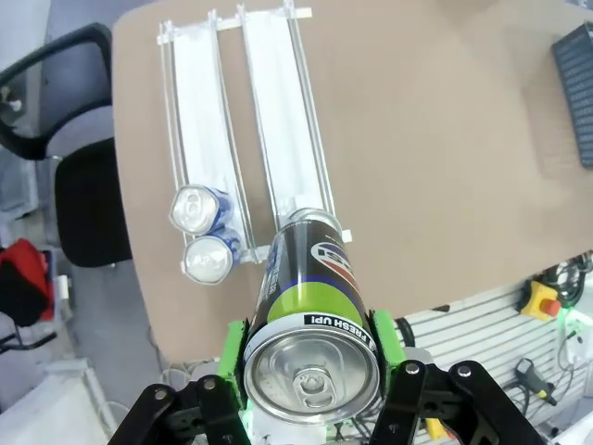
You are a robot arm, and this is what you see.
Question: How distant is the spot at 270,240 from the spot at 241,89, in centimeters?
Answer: 22.8 cm

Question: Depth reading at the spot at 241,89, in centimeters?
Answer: 45.4 cm

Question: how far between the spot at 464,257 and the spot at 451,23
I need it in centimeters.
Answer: 41.8 cm

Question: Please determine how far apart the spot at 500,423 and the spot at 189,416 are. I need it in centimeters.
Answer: 9.4 cm

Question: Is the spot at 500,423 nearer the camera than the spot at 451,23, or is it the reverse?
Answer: The spot at 500,423

